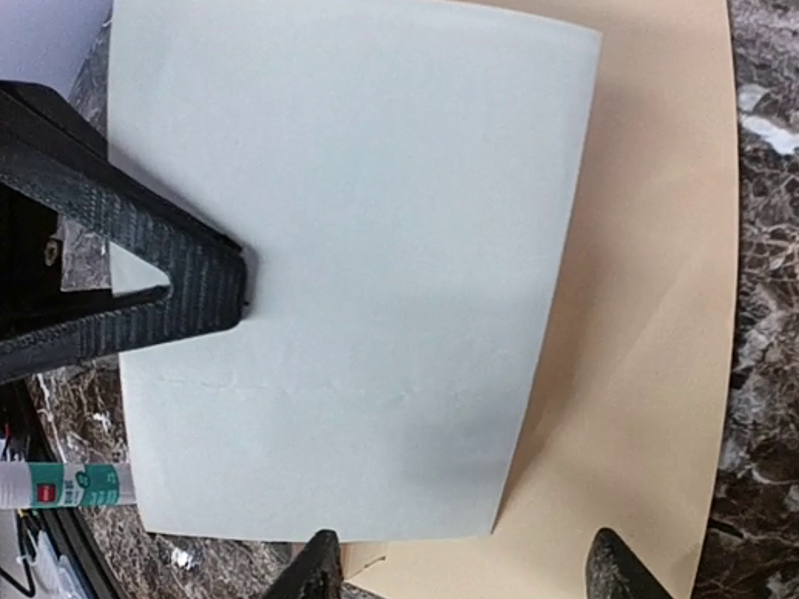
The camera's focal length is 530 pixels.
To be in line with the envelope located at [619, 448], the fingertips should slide 0.040 meters to the right.
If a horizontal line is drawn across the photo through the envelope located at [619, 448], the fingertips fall below it.
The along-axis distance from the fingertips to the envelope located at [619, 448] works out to 0.037 meters.
